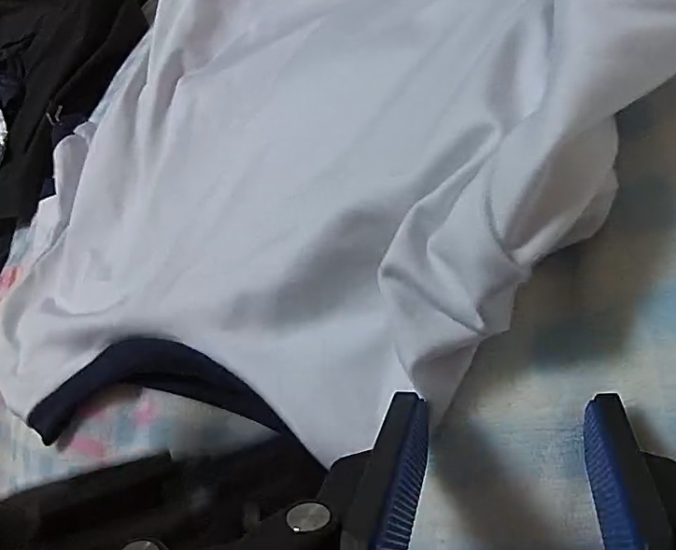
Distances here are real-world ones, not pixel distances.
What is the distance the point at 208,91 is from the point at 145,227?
78 mm

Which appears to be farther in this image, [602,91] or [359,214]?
[359,214]

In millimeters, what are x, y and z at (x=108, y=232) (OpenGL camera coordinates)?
(-129, 22, -301)

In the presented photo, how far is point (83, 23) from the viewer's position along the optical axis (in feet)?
1.773

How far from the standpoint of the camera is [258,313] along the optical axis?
7.29 inches

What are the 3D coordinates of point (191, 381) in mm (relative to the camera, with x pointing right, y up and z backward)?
(-57, -39, -211)

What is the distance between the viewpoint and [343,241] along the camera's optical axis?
0.171 metres

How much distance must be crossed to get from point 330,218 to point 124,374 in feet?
0.422

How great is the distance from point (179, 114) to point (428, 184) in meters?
0.189

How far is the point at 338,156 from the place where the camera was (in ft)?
0.629

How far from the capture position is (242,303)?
189 millimetres

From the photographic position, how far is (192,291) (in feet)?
0.689

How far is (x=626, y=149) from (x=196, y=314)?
0.151 meters

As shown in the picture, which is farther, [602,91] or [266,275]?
[266,275]

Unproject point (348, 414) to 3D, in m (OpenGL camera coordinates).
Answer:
(0.002, -0.038, -0.158)

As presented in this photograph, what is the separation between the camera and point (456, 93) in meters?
0.165

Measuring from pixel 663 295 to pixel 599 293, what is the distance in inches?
0.65

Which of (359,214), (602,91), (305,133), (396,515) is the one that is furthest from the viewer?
(305,133)

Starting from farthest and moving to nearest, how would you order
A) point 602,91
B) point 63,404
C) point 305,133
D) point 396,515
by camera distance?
point 63,404 → point 305,133 → point 602,91 → point 396,515

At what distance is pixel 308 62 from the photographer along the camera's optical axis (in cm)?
23.4

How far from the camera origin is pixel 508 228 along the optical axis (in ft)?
0.387

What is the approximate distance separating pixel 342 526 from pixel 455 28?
0.167 metres

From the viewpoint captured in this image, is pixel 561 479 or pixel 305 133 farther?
pixel 305 133
